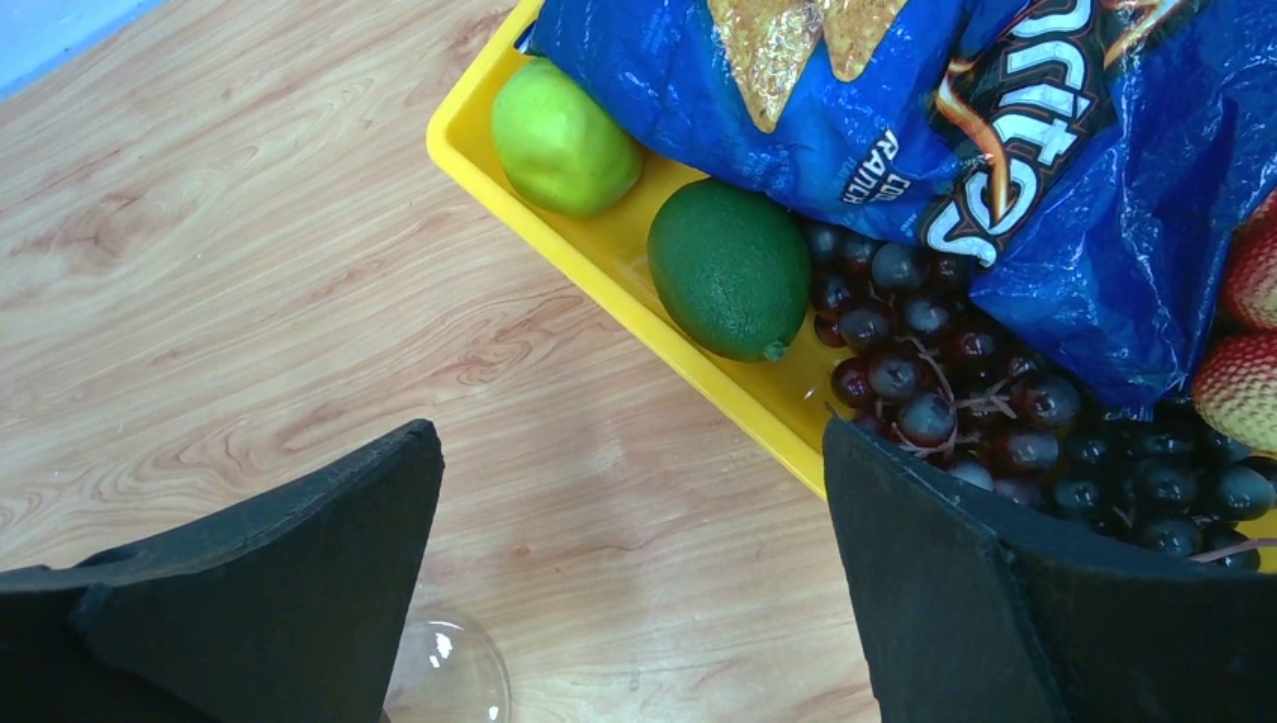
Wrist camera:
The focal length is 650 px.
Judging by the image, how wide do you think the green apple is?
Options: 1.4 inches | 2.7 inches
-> 2.7 inches
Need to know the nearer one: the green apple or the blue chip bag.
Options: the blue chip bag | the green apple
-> the blue chip bag
